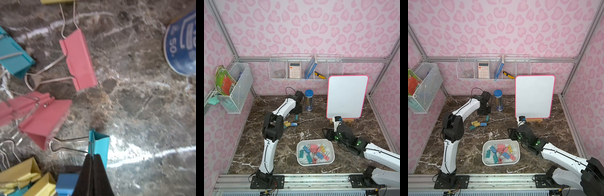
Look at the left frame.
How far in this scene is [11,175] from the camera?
130 mm

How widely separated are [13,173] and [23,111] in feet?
0.292

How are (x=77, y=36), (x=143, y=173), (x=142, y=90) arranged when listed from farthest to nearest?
(x=143, y=173) > (x=142, y=90) > (x=77, y=36)

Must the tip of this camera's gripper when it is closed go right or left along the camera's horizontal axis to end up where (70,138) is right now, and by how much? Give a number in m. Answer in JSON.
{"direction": "left", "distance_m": 0.032}

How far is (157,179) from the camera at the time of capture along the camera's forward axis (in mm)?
155

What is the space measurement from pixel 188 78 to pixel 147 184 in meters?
0.141

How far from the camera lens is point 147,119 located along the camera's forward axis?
0.451ft

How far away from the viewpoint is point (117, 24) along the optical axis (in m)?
0.116

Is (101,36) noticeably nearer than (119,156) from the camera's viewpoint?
Yes

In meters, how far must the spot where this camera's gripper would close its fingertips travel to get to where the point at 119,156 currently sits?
0.065

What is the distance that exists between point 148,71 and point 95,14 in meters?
0.081

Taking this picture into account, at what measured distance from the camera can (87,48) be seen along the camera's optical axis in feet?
0.367

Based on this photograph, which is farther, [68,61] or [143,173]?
[143,173]

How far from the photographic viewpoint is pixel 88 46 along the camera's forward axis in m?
0.120

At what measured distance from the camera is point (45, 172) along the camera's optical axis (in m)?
0.151

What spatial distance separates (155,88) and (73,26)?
11.1cm

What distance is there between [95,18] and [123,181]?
0.195 metres

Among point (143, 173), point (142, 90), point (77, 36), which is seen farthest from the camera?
point (143, 173)

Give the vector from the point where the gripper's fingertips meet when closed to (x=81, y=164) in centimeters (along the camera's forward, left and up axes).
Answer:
(5.3, 1.9, -3.4)

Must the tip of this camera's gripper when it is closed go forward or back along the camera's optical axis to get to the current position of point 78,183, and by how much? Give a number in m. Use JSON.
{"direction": "back", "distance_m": 0.033}

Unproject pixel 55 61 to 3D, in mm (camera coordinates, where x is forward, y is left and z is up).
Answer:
(122, 48, 38)

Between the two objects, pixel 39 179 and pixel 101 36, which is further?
pixel 39 179

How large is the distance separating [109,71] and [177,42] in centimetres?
6.5

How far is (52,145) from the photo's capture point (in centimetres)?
14.2

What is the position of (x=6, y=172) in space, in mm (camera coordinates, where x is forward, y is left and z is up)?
(135, 117, -89)

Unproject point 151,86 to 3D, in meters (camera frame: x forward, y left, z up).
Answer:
(0.130, -0.062, 0.012)

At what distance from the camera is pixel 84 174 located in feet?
0.226
